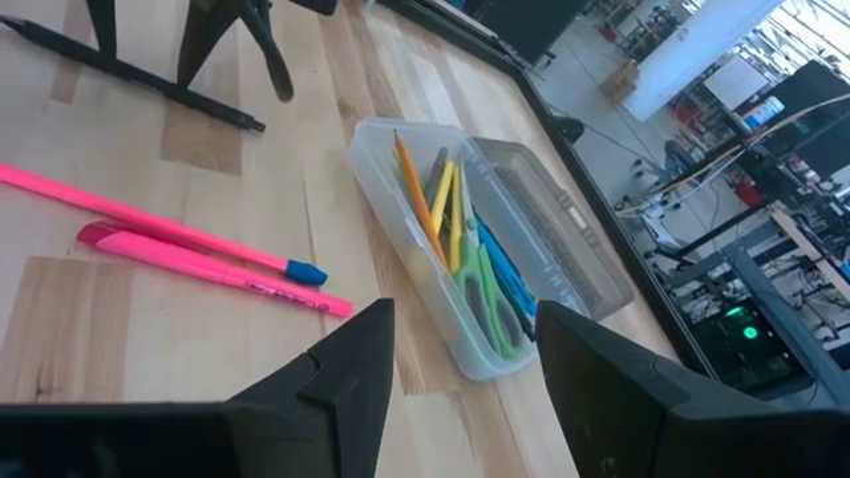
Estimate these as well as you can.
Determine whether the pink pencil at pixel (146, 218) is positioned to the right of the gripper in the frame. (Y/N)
N

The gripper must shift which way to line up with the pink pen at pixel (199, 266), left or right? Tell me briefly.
From what I can see, left.

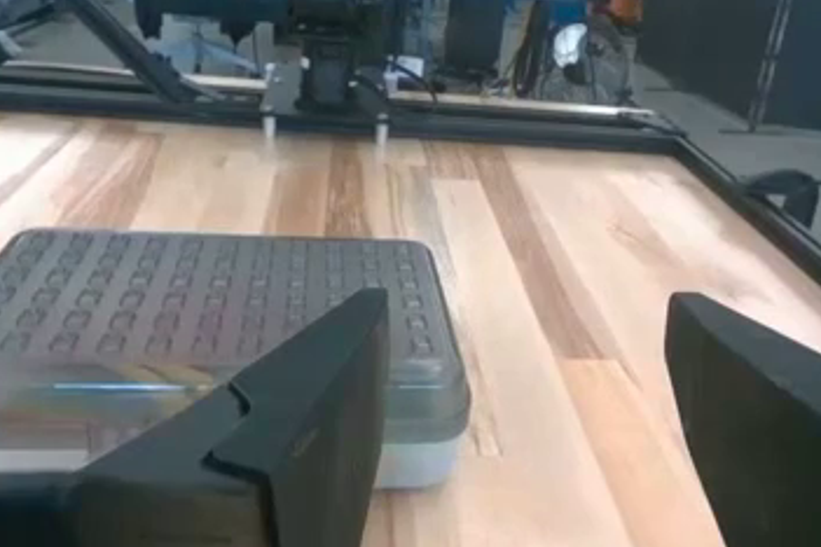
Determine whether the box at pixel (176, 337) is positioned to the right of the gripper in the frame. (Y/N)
N

